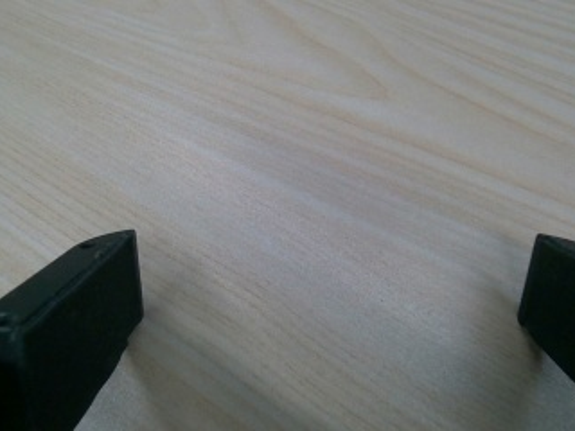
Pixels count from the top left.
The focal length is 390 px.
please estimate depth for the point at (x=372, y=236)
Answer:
10.6 centimeters.
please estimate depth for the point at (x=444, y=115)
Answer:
12.4 centimeters.
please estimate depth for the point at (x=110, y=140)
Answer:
12.1 centimeters.
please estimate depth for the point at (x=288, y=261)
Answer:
10.3 centimeters.
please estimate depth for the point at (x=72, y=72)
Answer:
13.4 centimeters.
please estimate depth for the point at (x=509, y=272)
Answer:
10.1 centimeters.
